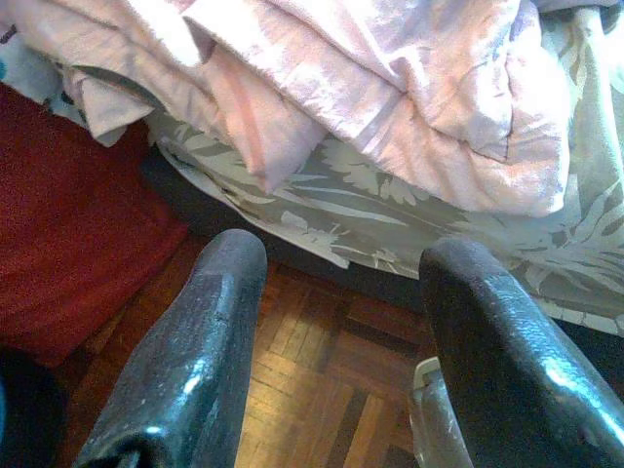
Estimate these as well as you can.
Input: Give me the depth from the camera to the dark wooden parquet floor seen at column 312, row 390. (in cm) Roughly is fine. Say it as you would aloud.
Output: sixty-three centimetres
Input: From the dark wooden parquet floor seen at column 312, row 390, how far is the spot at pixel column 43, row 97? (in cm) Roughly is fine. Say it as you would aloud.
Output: fifty-three centimetres
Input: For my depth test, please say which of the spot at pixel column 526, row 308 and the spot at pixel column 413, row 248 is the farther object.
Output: the spot at pixel column 413, row 248
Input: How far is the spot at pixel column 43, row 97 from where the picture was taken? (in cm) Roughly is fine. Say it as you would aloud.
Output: forty-two centimetres
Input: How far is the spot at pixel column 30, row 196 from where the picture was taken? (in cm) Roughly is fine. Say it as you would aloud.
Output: fifty-two centimetres
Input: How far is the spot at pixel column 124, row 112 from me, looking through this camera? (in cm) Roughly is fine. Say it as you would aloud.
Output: thirty-eight centimetres
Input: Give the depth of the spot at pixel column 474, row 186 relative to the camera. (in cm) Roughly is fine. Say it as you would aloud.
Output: twenty-eight centimetres
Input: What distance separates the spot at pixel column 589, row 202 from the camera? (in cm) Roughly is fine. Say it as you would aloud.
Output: twenty-eight centimetres
